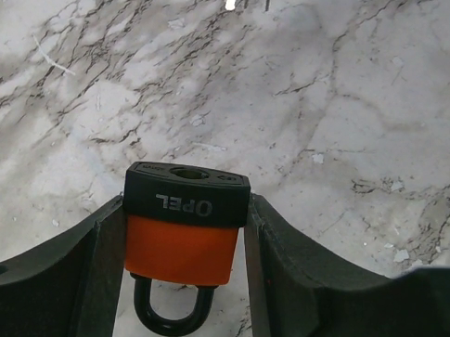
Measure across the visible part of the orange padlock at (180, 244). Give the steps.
Actual size ~ 7.0 cm
Endpoints: (169, 335), (190, 166)
Apparent size = sqrt((190 - 169)**2 + (335 - 166)**2) = 170 px
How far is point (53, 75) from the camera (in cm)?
22.7
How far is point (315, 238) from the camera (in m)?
0.197
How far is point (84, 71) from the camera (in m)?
0.227
